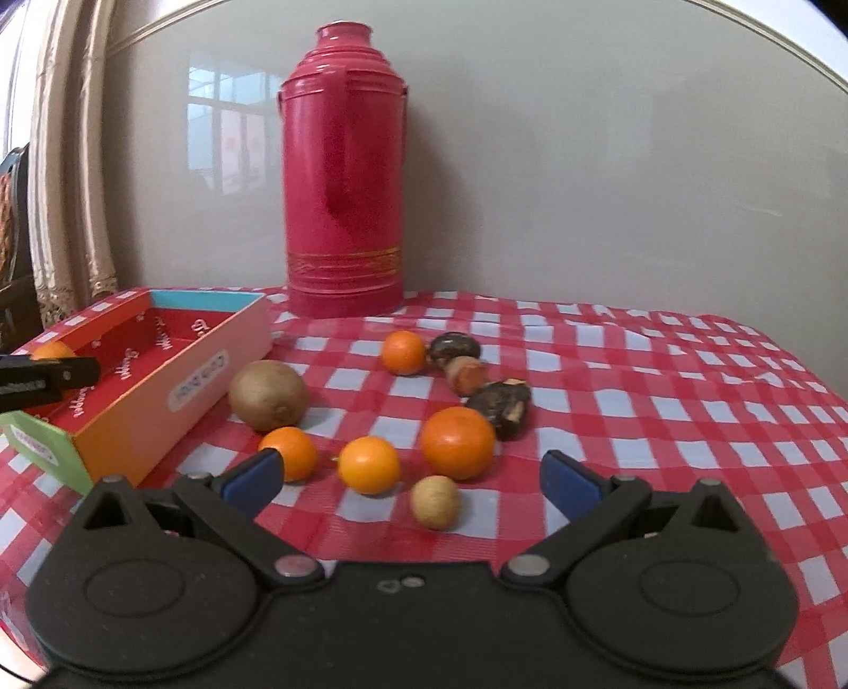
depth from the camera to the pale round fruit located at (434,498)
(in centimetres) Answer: around 18.4 cm
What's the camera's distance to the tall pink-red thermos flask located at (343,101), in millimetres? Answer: around 320 mm
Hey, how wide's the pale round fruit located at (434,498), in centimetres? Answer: around 2.5 cm
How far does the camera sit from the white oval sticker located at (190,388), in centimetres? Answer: around 25.4 cm
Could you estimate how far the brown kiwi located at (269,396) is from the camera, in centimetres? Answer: around 24.7 cm
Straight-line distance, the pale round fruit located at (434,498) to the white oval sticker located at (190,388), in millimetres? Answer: around 191 mm
